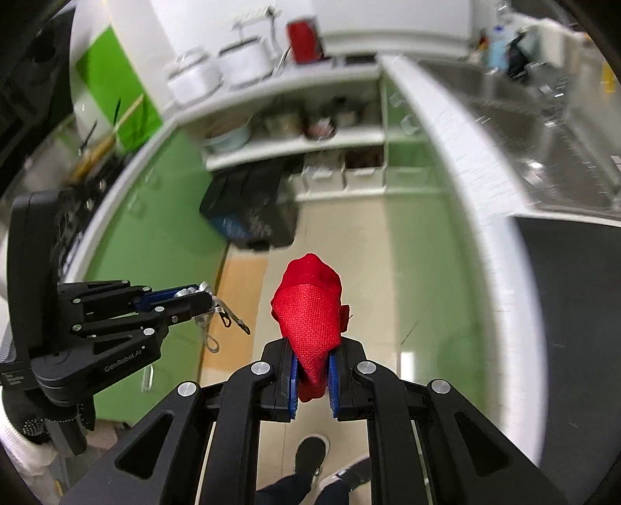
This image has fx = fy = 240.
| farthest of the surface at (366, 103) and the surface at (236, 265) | surface at (236, 265) |
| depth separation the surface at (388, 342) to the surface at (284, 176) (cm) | 21.3 |
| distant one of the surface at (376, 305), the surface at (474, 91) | surface at (376, 305) |
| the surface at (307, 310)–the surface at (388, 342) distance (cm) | 94.3 |
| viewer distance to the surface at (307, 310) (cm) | 9.1 |
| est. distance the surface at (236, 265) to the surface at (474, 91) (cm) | 138.9 |
